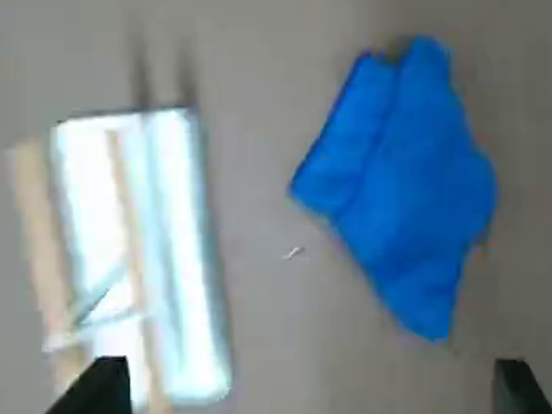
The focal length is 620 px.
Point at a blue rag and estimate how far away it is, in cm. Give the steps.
Location: (394, 170)
Edges: (322, 131), (488, 220)
Size in the image = √((488 - 322)² + (220 - 131)²) = 188 px
Actual size ≈ 14.8 cm
Distance = focal length · actual size / size in the image = 620 · 14.8 / 188 = 48.8 cm
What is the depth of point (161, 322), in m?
0.490
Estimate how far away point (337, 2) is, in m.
0.459
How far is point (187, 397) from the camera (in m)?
0.510
